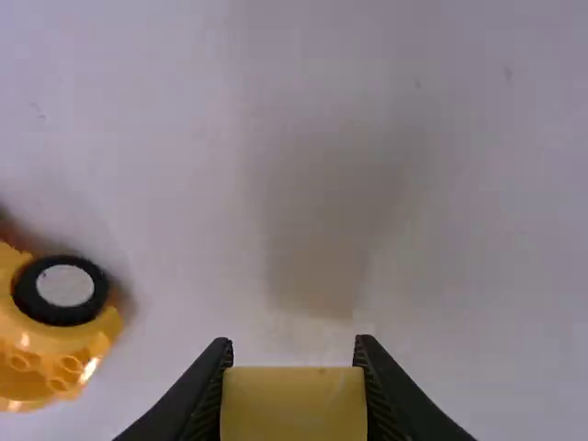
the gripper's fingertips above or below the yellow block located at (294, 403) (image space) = above
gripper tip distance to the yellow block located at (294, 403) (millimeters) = 19
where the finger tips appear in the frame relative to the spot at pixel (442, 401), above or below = above
